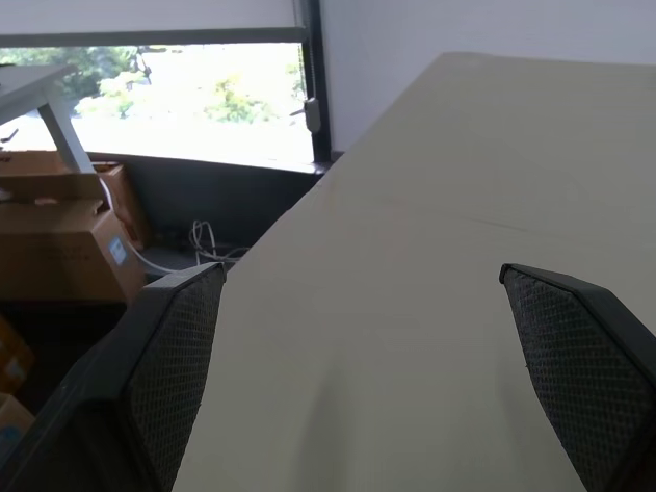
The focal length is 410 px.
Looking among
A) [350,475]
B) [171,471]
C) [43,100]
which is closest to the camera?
[171,471]

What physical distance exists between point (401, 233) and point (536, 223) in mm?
88

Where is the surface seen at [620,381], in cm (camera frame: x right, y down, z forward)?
(4.5, 2.1, 6.4)

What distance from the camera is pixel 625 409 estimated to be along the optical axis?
2.50 inches

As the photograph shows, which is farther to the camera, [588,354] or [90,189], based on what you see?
[90,189]

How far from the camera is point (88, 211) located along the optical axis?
0.997 m

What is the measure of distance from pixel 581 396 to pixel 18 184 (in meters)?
1.254

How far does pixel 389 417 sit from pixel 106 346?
0.408 ft

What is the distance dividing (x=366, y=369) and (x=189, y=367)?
4.62 inches

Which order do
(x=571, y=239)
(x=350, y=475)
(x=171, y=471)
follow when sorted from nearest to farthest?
(x=171, y=471)
(x=350, y=475)
(x=571, y=239)

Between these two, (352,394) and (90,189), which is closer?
(352,394)

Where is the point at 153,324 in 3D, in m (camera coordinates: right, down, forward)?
(-0.028, 0.013, 0.067)

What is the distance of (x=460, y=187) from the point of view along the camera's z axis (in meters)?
0.312

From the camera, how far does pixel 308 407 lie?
0.558ft

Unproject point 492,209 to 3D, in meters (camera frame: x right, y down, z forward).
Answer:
(0.112, -0.025, 0.285)

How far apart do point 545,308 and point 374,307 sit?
0.429 feet

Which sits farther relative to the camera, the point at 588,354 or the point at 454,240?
the point at 454,240

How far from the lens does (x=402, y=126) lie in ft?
1.375

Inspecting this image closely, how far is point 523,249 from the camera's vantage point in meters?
0.247

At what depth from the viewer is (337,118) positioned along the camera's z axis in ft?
3.666

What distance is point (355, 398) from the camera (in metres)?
0.171

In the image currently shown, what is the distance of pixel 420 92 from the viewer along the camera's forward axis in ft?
1.642
